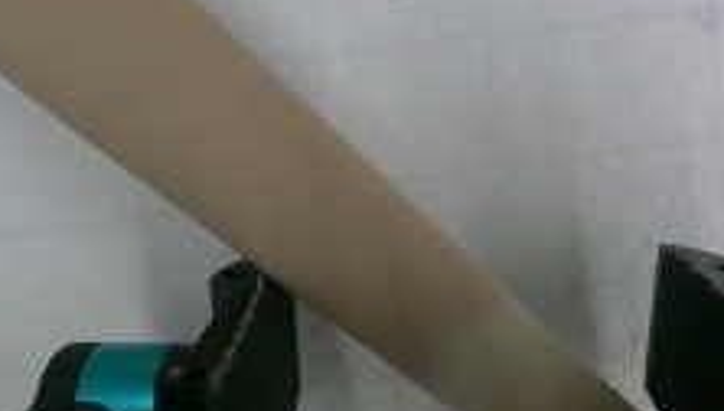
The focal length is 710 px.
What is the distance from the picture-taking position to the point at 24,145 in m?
0.100

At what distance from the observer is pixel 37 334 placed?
10.0 cm

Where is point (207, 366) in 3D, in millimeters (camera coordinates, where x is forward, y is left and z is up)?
(63, 14, -14)

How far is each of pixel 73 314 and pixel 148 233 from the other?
0.016 m

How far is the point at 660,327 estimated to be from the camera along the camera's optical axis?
0.086m

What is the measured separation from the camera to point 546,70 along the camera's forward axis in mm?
102

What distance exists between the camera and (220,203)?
3.02 inches

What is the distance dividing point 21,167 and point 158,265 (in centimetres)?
2.3

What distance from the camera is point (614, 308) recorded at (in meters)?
0.104

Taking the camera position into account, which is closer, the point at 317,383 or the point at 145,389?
the point at 145,389

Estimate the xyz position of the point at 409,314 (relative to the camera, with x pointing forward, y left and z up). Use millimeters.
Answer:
(78, -5, -12)

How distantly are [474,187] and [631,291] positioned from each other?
0.095 ft

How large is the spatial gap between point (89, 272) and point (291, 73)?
40mm

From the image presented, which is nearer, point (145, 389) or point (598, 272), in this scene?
point (145, 389)

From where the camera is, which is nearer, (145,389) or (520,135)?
(145,389)

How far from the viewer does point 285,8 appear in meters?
0.101

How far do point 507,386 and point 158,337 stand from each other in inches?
2.00

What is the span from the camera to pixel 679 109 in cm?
10.3

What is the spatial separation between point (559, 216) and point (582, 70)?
21mm

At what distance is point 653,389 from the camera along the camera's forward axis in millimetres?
89

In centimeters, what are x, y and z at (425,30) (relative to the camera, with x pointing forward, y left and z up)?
(10.2, -0.9, 2.4)
